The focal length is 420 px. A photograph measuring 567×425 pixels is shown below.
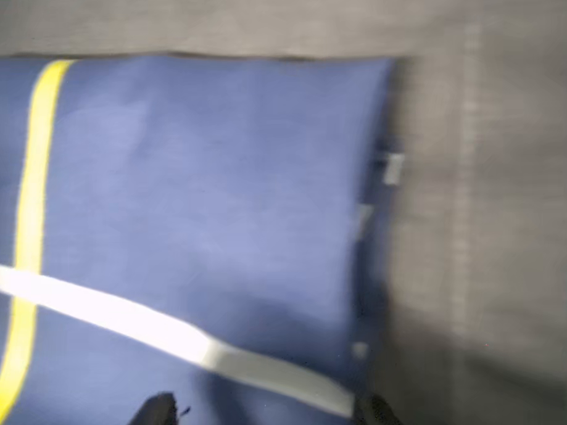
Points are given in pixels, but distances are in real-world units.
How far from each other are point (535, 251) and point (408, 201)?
0.028m

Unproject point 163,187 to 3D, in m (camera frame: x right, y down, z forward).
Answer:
(-0.031, -0.006, 0.106)

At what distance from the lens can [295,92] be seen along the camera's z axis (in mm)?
99

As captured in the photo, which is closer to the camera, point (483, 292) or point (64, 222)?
point (483, 292)

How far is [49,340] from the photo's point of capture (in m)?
0.112

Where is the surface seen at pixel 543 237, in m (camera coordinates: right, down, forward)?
(0.056, 0.005, 0.092)

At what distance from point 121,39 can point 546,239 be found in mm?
138

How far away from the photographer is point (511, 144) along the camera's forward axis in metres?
0.097

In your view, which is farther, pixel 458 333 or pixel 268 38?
pixel 268 38

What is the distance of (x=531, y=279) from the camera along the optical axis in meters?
0.091

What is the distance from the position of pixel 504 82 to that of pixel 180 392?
4.06 inches

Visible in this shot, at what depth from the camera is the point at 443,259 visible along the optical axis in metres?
0.096

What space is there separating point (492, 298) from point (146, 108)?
0.306ft

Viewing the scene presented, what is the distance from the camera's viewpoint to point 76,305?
112mm

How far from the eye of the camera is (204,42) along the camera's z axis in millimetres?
129

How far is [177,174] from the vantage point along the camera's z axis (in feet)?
0.343

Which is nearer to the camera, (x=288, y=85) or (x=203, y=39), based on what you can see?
(x=288, y=85)

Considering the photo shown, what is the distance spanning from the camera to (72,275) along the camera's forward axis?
0.113 metres

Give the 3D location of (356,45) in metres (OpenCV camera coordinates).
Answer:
(0.020, -0.043, 0.113)
